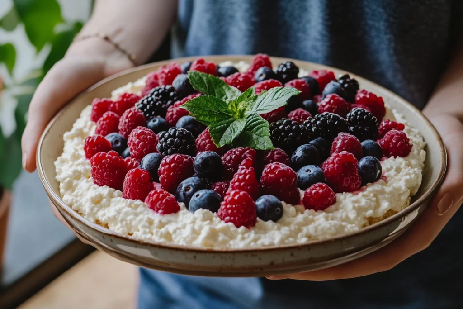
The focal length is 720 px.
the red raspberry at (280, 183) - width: 0.022 m
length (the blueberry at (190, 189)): 0.020 m
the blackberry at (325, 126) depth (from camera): 0.448 m
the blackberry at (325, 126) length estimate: 0.025 m
